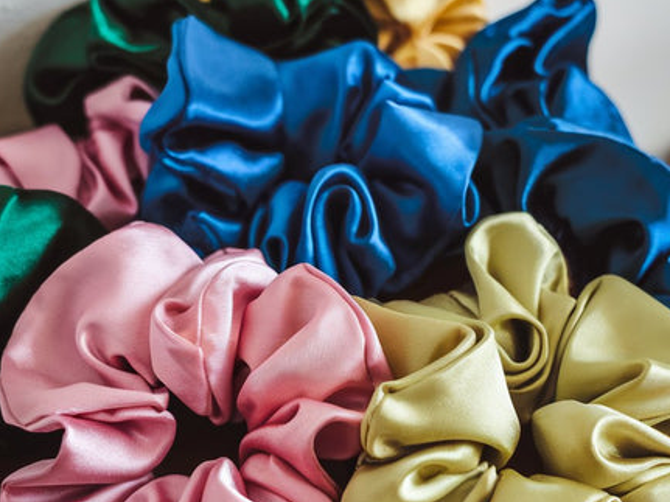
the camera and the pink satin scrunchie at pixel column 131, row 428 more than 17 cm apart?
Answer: Yes
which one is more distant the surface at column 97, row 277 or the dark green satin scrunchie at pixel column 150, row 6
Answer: The dark green satin scrunchie at pixel column 150, row 6 is farther.
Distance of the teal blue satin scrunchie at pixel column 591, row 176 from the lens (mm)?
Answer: I'd estimate 445 mm.
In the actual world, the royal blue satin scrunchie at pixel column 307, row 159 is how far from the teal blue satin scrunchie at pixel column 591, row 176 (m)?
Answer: approx 0.090 m
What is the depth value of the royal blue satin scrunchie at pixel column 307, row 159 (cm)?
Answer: Roughly 45.9 cm.
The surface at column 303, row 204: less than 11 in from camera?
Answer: No
